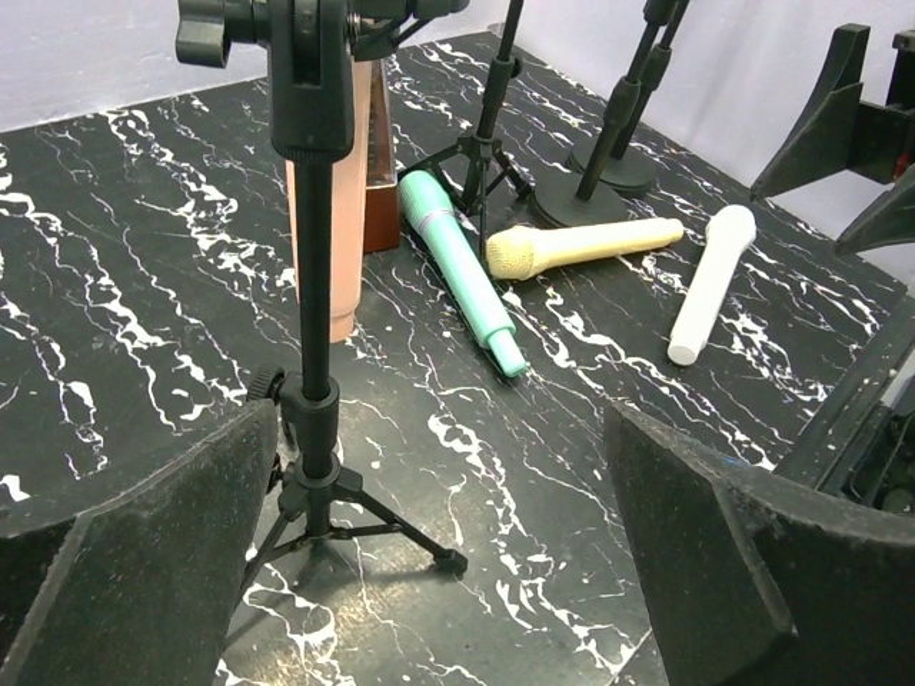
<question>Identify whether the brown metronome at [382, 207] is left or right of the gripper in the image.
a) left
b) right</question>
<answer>a)</answer>
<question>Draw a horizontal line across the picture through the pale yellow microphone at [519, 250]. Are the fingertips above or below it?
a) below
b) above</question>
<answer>a)</answer>
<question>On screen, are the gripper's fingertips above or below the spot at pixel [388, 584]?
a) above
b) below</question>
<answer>a)</answer>
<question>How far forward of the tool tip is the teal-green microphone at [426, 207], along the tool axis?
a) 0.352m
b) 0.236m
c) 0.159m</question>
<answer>a)</answer>
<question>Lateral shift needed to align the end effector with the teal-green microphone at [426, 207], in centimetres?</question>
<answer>left by 1.8cm</answer>
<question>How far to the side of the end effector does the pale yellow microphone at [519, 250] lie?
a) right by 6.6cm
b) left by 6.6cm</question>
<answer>a)</answer>
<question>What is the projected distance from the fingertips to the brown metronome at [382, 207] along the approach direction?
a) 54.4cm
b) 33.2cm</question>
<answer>b)</answer>
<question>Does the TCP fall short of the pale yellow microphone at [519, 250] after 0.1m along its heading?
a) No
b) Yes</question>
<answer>b)</answer>
